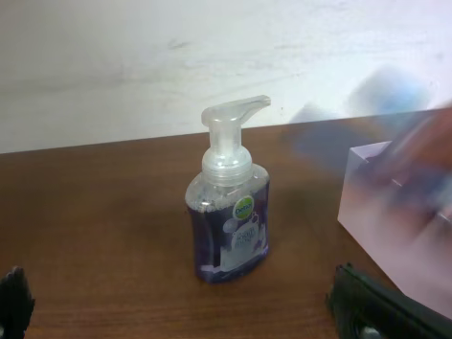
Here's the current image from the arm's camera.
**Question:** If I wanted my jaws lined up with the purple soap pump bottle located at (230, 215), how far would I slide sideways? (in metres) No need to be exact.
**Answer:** 0.04 right

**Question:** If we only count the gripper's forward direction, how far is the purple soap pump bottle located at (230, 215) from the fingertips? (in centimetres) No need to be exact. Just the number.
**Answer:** 15

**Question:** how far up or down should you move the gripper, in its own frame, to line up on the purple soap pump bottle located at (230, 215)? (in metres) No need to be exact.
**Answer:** 0.08 down

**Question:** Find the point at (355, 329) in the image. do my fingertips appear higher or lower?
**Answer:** higher

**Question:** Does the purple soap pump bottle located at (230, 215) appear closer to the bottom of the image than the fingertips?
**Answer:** no

